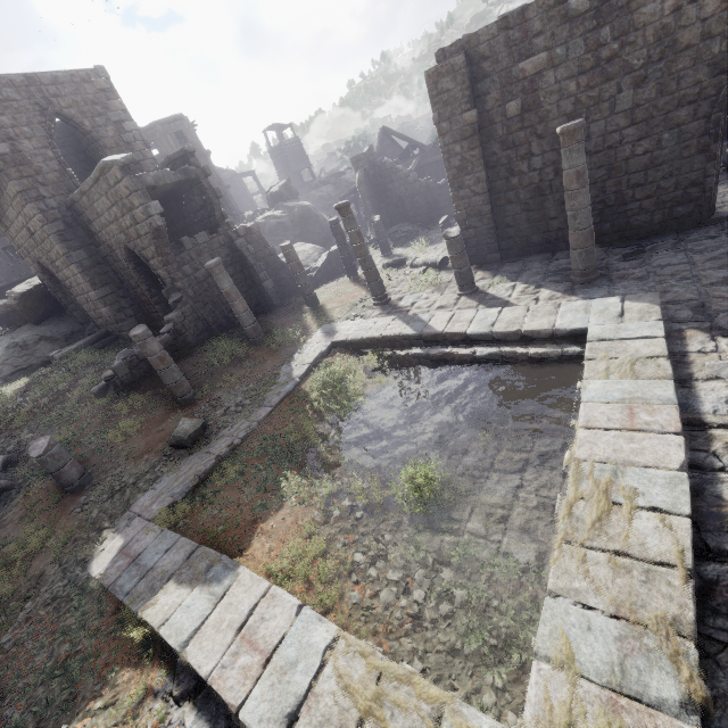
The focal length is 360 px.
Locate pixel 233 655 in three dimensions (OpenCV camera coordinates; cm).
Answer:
(-164, 367, 458)

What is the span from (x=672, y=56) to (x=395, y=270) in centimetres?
1126

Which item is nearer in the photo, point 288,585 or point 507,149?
point 288,585

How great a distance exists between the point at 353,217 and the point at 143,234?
7.58m

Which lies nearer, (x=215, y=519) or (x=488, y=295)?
(x=215, y=519)

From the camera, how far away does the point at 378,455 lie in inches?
303

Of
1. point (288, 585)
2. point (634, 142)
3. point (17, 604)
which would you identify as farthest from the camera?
point (634, 142)

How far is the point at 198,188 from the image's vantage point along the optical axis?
15000mm

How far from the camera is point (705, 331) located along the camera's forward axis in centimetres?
688

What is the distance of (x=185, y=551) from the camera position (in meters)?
6.52

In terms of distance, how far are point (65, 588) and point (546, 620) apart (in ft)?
27.7

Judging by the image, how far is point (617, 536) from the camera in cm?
422

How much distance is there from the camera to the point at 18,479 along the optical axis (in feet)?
33.1

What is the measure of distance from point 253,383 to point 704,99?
47.3 feet

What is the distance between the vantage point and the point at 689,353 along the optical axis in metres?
6.56

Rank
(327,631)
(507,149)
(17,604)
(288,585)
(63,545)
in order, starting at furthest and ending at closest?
(507,149) > (63,545) > (17,604) > (288,585) > (327,631)

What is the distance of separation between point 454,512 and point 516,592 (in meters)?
1.43

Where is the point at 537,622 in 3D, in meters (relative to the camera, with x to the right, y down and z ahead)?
(2.04, 3.05, 4.29)

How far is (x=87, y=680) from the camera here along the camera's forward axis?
206 inches

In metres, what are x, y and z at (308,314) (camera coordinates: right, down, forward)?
(-2.26, -2.03, 14.94)

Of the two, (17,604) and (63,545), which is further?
(63,545)

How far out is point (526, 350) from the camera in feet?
29.2

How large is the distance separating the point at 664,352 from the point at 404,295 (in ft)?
30.0
